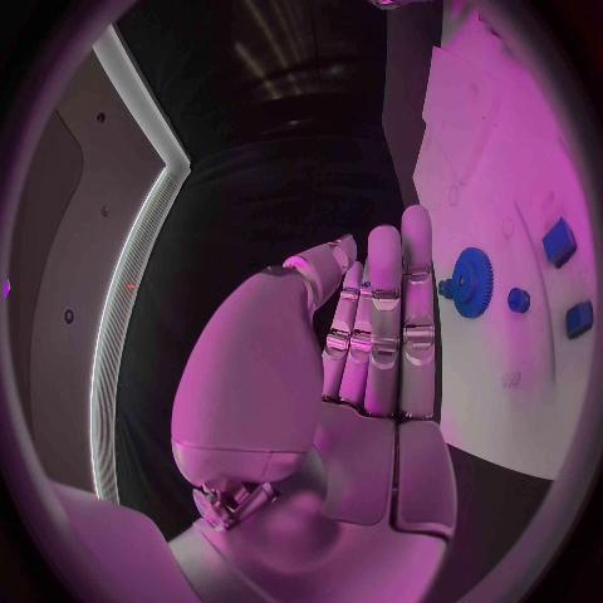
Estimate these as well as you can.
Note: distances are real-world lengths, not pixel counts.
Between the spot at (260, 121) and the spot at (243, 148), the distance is 10 in.
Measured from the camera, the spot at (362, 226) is 32 in away.
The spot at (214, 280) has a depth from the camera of 35 in.
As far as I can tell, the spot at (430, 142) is 8 in from the camera.
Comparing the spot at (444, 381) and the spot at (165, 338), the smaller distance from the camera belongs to the spot at (444, 381).
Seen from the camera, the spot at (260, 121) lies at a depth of 47 in.
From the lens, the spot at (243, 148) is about 50 in away.
